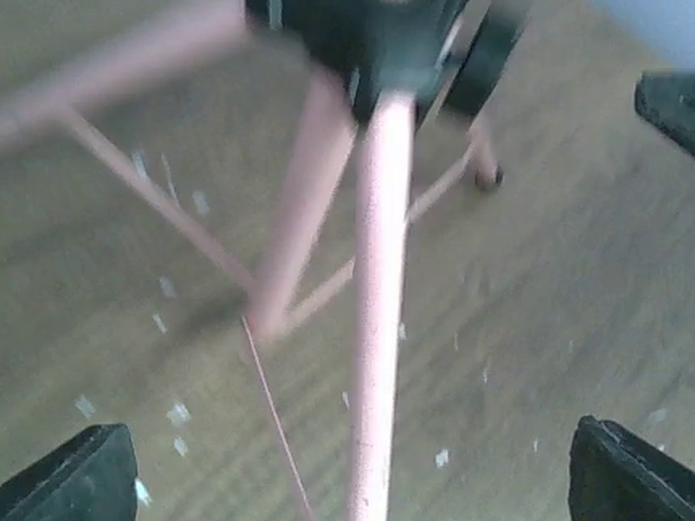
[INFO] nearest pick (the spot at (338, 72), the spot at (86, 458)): The spot at (86, 458).
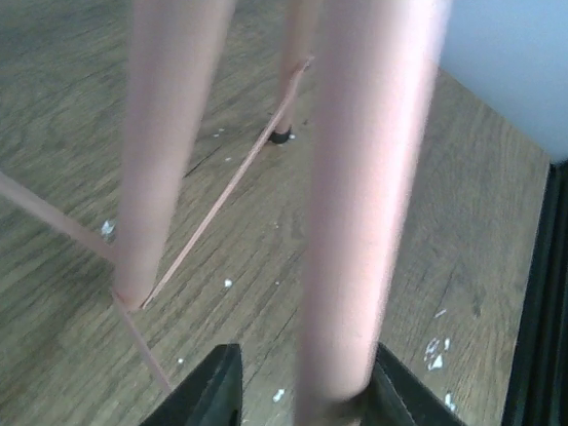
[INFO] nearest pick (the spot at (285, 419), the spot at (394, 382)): The spot at (394, 382).
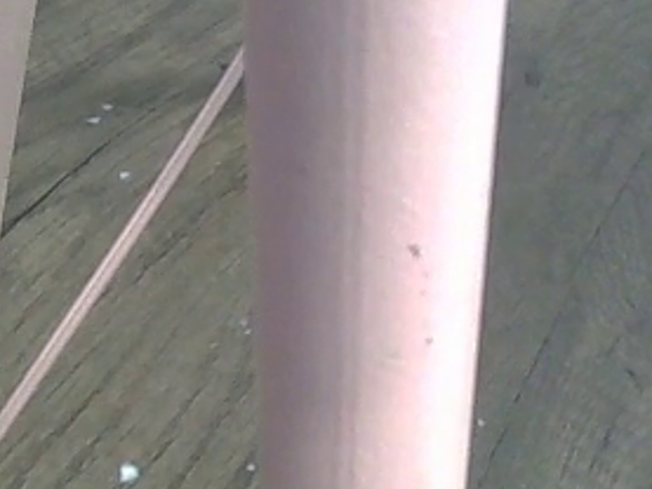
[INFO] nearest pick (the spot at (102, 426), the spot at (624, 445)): The spot at (102, 426).
